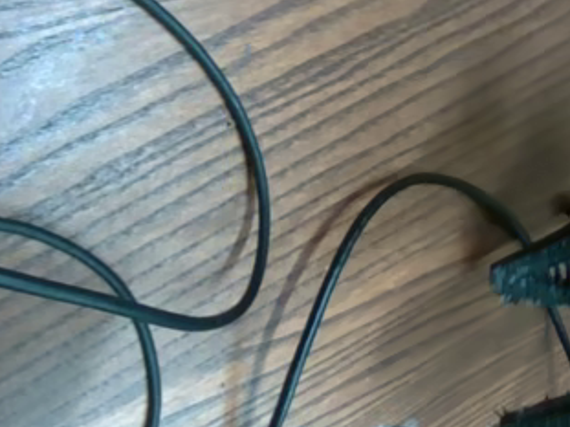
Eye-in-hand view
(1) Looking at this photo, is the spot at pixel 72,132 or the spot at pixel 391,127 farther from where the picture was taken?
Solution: The spot at pixel 391,127.
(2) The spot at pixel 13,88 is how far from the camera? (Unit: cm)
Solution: 17.8cm.
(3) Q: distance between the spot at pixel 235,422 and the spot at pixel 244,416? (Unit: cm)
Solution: 0.4cm.
